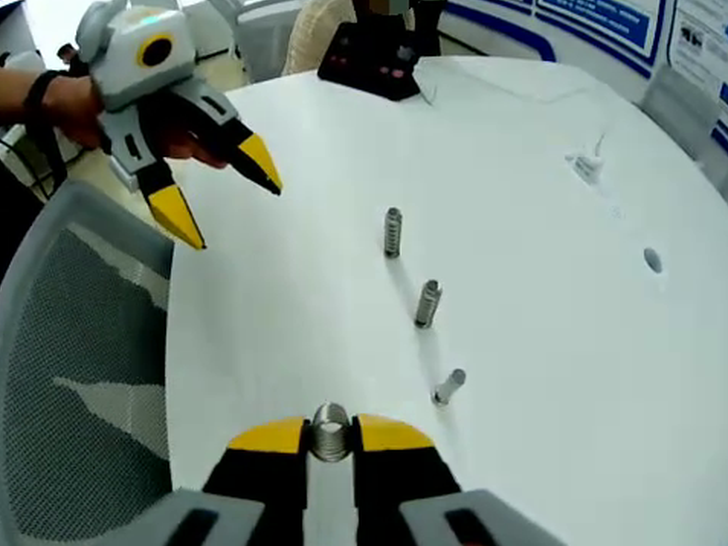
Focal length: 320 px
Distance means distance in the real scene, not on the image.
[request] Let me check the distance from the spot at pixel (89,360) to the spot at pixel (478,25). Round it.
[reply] 372 centimetres
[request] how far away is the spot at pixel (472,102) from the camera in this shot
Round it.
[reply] 52 centimetres
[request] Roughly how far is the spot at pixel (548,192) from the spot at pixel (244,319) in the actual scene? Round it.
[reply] 40 centimetres
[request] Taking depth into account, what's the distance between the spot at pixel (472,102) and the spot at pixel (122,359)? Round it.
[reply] 66 centimetres
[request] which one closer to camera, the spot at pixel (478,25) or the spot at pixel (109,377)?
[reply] The spot at pixel (109,377)
